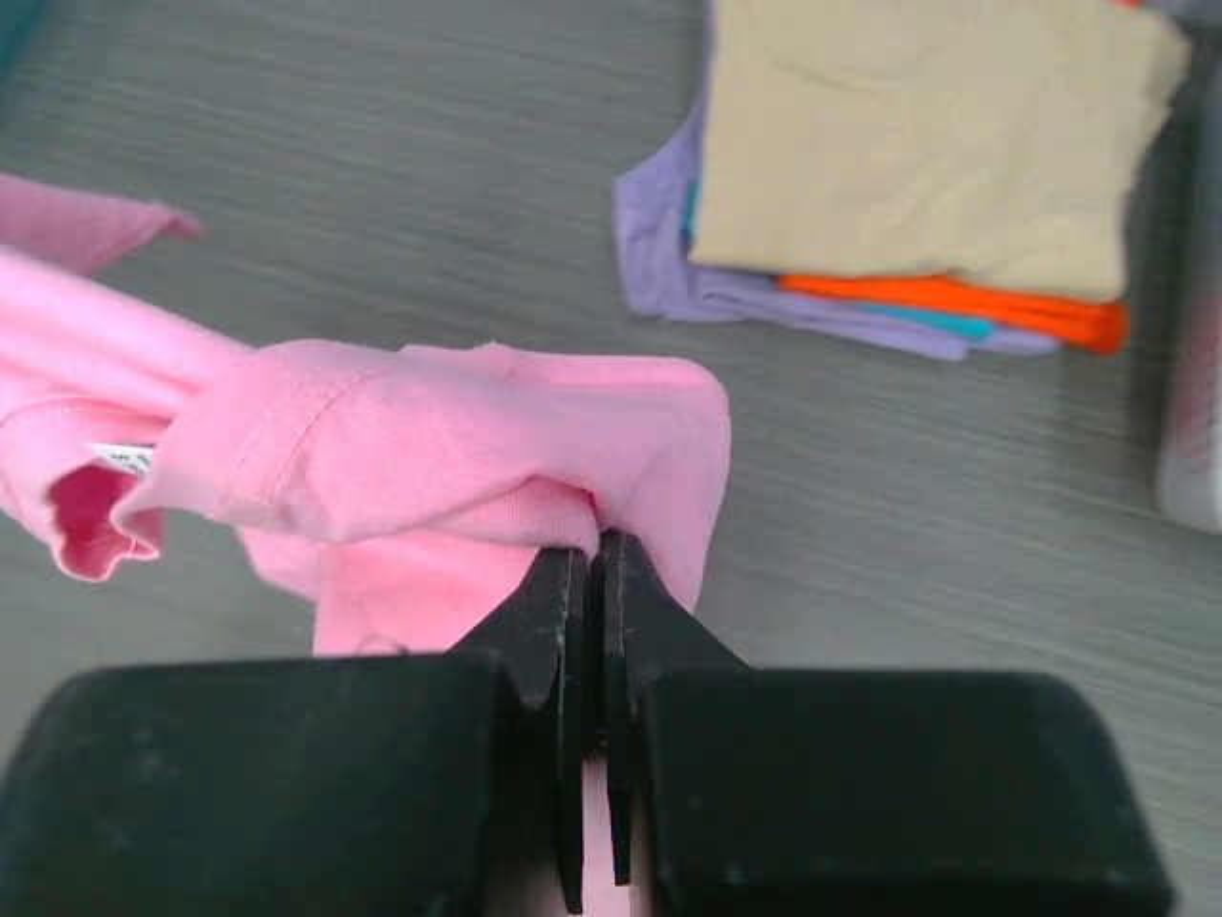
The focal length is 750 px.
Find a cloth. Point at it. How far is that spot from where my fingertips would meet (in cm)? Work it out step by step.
Where the fingertips would meet: pixel (600, 548), depth ~ 14.9 cm
Cloth: pixel (965, 138), depth ~ 39.6 cm
Ahead = object depth - fingertip depth = 39.6 - 14.9 = 24.7 cm
Right of the fingertips ~ 19.0 cm
Down from the fingertips ~ -18.8 cm
Total distance = sqrt(ahead**2 + right**2 + down**2) = sqrt(24.7**2 + 19.0**2 + (-18.8)**2) = 36.4 cm
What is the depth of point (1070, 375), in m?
0.436
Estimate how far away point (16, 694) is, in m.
0.430
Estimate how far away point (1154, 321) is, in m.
0.439
